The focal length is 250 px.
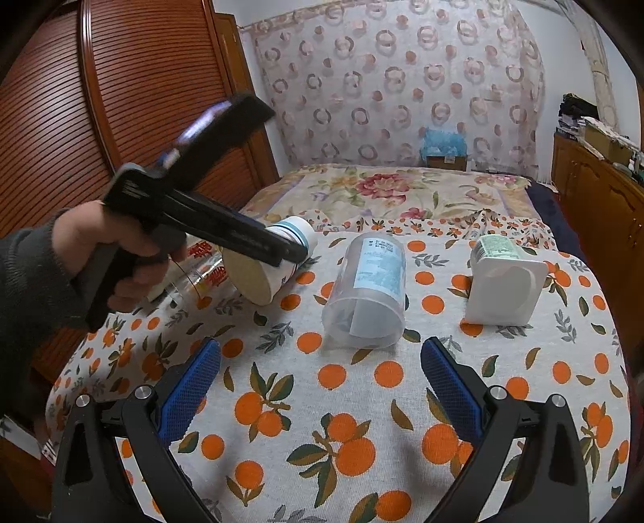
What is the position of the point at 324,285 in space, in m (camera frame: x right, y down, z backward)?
(0.004, 0.015, -0.251)

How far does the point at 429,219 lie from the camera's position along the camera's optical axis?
31.45 inches

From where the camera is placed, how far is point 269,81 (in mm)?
1685

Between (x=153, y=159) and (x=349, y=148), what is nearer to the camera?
(x=153, y=159)

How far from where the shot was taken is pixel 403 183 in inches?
41.77

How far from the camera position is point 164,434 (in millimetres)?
53

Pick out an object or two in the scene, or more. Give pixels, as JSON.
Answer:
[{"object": "clear plastic cup", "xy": [368, 290]}]

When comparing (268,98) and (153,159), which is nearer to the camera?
(153,159)

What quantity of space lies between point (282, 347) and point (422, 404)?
12.1cm

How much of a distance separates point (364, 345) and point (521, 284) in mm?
134

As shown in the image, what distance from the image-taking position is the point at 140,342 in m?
0.24

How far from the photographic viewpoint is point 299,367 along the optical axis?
18.4cm

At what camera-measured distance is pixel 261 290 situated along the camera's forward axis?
8.83 inches

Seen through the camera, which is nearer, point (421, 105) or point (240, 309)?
point (240, 309)

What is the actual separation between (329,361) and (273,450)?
0.268ft

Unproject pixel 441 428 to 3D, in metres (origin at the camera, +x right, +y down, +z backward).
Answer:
(0.078, 0.101, -0.122)

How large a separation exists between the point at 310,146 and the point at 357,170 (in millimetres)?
985

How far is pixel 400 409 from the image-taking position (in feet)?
0.46
